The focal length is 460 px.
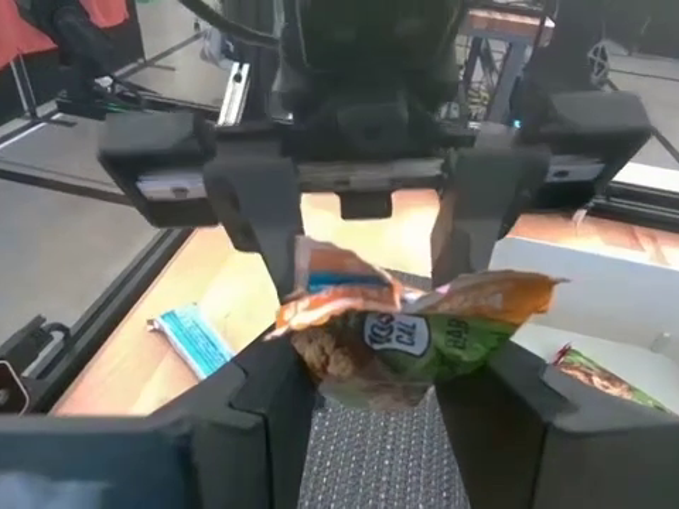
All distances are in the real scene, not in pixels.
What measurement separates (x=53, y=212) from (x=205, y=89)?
1.390m

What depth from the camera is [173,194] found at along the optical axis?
0.171 meters

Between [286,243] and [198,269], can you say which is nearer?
[286,243]

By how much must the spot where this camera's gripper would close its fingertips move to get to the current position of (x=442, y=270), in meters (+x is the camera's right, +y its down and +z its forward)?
(0.027, -0.012, 0.055)

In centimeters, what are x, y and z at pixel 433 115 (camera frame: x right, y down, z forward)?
(3.4, -5.0, 16.4)

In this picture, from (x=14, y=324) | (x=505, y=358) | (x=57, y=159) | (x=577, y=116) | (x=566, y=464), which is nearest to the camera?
(x=566, y=464)

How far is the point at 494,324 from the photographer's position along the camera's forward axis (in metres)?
0.074

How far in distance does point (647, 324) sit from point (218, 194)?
1.240 feet

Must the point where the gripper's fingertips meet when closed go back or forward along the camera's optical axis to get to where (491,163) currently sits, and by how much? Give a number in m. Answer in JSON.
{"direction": "forward", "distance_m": 0.039}

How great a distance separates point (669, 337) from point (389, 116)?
35.7 cm

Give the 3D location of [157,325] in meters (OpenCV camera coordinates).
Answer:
(-0.139, 0.054, 0.349)

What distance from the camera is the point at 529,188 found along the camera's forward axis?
0.157 meters

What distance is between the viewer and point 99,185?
2025 millimetres

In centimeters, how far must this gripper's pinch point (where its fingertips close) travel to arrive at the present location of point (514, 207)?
8.3

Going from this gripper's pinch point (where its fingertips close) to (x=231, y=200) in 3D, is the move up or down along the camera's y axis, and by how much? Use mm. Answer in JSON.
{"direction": "up", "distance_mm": 37}

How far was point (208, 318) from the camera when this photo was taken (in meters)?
0.342

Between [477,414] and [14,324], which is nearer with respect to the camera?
[477,414]

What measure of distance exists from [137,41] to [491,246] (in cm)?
365.9

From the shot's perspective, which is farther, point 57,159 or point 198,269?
point 57,159

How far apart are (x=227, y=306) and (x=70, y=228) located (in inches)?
66.79

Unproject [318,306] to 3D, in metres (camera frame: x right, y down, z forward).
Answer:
(-0.003, 0.009, 0.078)

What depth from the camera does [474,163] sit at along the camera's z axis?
14.8cm

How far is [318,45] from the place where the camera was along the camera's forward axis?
0.145 metres

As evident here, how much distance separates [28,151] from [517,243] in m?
2.531

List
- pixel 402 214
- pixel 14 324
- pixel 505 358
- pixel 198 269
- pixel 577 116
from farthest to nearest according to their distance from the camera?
pixel 14 324, pixel 402 214, pixel 198 269, pixel 577 116, pixel 505 358

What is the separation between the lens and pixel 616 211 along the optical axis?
1.853ft

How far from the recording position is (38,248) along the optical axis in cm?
166.5
